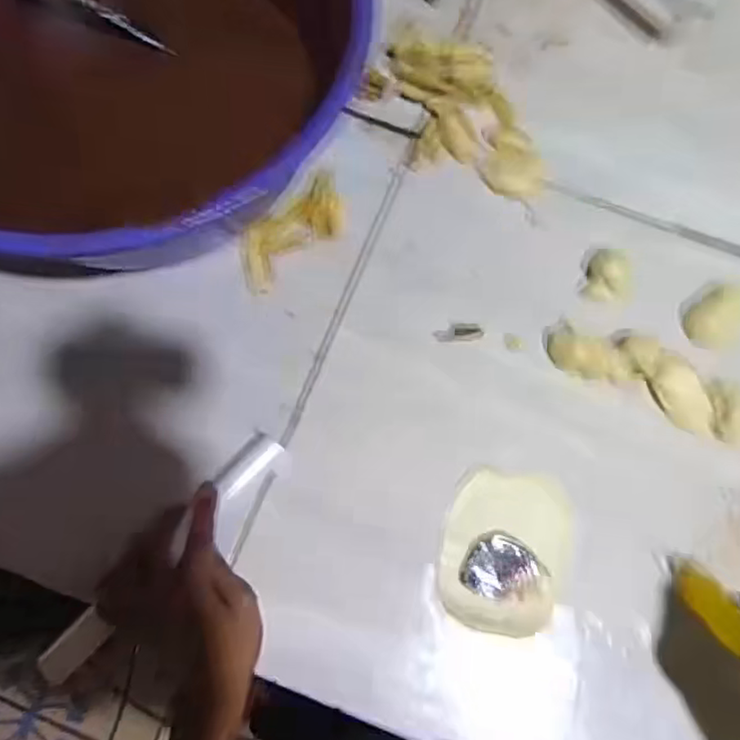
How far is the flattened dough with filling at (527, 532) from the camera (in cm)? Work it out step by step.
Edges: (504, 472), (504, 635)
Actual size ≈ 13.2 cm
Size in the image = 635 - 472 = 163 px
Focal length ≈ 620 px
Distance from the camera = focal length * actual size / size in the image = 620 * 13.2 / 163 = 50.2 cm
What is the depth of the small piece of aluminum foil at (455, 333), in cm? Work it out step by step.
Edges: (433, 333), (483, 330)
Actual size ≈ 4.4 cm
Size in the image = sqrt((483 - 433)^2 + (333 - 330)^2) = 50 px
Distance from the camera = focal length * actual size / size in the image = 620 * 4.4 / 50 = 54.6 cm
